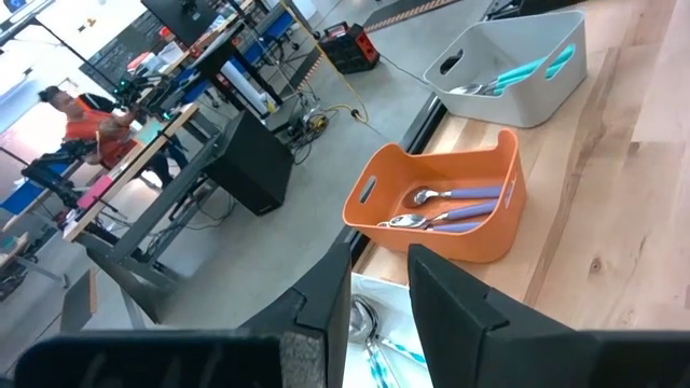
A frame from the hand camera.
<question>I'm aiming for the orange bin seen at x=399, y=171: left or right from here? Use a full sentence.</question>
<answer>The orange bin seen at x=399, y=171 is positioned to the gripper's right.</answer>
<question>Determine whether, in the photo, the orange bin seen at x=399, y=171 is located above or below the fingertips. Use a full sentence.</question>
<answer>In the photo, the orange bin seen at x=399, y=171 is above the fingertips.</answer>
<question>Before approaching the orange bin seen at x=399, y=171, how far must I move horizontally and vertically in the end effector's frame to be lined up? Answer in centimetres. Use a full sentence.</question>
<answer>In the end effector's frame, pointing the fingers straight at the orange bin seen at x=399, y=171 calls for a shift of 6.3 centimetres to the right and 8.4 centimetres down.</answer>
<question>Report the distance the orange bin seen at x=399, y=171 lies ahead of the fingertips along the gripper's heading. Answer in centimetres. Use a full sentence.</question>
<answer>The orange bin seen at x=399, y=171 lies ahead of the gripper tips, along the gripper axis, by 39.5 centimetres.</answer>
